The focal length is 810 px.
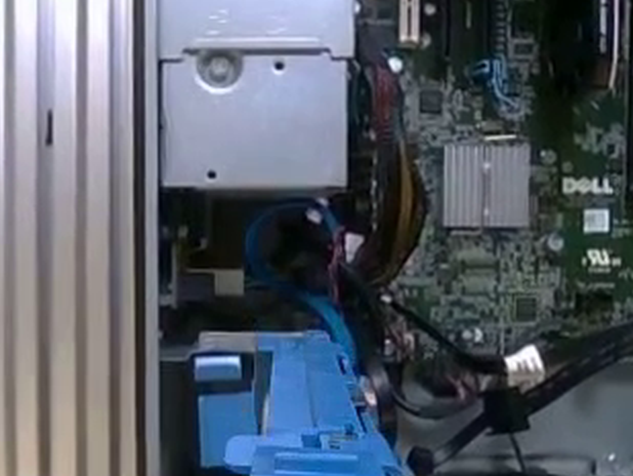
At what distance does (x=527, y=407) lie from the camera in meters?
0.252

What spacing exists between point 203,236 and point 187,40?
0.088 m

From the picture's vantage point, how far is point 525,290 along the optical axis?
42.9cm

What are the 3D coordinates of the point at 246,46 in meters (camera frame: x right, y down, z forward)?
(-0.024, -0.063, 0.271)

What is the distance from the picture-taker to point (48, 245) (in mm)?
432

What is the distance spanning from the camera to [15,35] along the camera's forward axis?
1.415ft

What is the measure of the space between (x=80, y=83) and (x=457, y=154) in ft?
0.666

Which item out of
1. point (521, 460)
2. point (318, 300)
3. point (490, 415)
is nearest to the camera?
point (490, 415)

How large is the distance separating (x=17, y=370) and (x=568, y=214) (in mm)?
306

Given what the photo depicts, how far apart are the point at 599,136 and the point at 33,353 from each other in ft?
1.048

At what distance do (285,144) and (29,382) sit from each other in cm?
24.0

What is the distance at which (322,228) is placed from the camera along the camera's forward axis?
34.0 centimetres

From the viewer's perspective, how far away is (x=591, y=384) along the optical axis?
0.445 metres

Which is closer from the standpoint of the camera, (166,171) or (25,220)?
(166,171)

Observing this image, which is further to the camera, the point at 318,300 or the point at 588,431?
the point at 588,431

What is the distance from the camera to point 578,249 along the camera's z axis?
0.431 meters

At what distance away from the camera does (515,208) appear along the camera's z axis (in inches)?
16.50

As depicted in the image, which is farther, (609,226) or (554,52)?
(609,226)

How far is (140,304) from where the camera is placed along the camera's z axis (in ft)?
0.872

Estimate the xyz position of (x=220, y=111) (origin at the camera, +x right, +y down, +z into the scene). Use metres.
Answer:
(-0.033, -0.042, 0.273)

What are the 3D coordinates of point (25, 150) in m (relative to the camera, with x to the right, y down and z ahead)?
(-0.158, -0.047, 0.430)

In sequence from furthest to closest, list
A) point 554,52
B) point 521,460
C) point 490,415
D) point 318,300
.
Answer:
1. point 521,460
2. point 554,52
3. point 318,300
4. point 490,415

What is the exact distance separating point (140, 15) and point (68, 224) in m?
0.193
